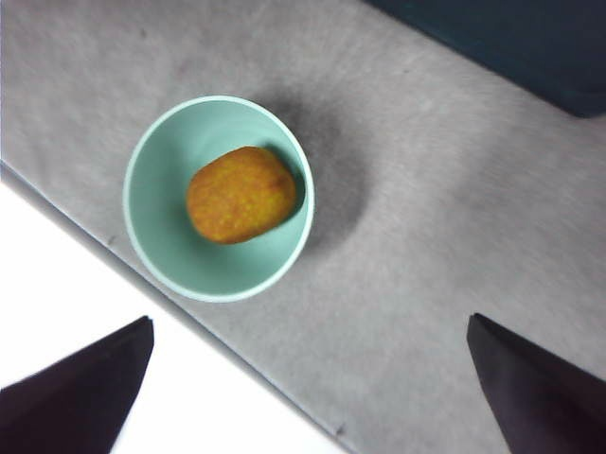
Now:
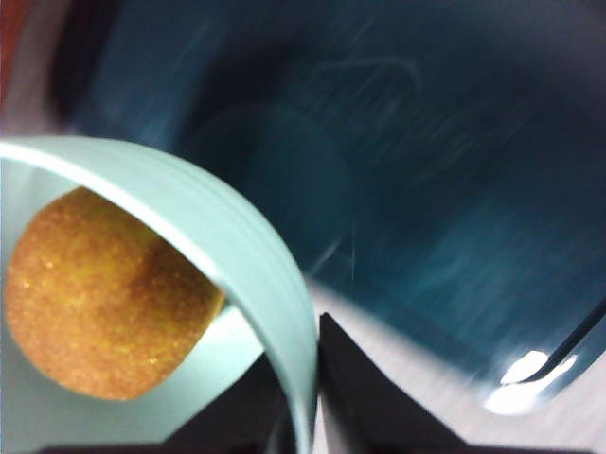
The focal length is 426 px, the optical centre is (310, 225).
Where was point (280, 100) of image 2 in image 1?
out of view
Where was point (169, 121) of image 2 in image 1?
out of view
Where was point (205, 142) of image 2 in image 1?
out of view
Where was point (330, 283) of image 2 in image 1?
[442, 27]
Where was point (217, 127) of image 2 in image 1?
out of view
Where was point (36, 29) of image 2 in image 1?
out of view
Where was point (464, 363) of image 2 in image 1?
[550, 88]
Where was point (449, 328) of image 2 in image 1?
[537, 58]
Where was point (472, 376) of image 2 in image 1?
[557, 102]
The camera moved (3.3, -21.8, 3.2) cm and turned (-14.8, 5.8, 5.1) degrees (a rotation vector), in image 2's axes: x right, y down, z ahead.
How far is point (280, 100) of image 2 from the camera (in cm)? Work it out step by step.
Same point in image 1: out of view, so can't triangulate
Depth by eye ~ 17.8 cm
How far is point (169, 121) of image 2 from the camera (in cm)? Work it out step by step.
Same point in image 1: out of view, so can't triangulate
Depth by eye ~ 18.6 cm
